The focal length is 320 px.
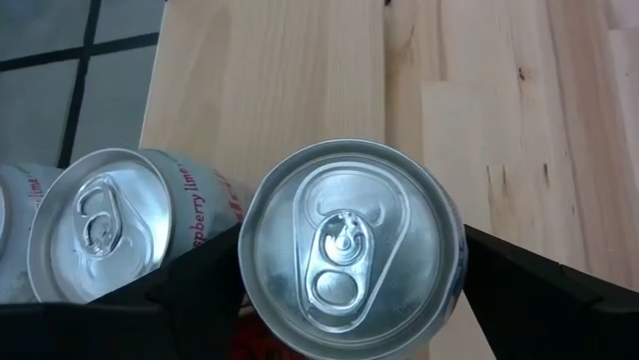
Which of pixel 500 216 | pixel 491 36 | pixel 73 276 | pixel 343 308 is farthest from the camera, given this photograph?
pixel 491 36

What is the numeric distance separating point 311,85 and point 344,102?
0.032 m

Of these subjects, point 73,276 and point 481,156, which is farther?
point 481,156

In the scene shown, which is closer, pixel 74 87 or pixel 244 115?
pixel 244 115

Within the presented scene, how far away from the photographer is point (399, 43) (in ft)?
0.920

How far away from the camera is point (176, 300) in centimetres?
6.1

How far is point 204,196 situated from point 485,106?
225 millimetres

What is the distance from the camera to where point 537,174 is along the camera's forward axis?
22.9 cm

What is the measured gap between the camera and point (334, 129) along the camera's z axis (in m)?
0.234

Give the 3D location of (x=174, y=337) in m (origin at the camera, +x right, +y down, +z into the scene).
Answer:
(-0.028, 0.029, 0.060)

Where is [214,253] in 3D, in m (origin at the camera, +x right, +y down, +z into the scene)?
(-0.027, 0.018, 0.081)

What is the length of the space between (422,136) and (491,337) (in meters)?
0.192

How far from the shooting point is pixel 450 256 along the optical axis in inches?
3.26

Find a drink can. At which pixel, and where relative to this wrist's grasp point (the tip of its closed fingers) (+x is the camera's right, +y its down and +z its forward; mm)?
[458,269], offset (25, 3, -28)

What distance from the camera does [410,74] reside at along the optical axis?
27.2 centimetres

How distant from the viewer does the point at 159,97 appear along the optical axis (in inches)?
11.99

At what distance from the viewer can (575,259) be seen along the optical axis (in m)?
0.211

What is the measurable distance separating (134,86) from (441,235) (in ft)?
5.475
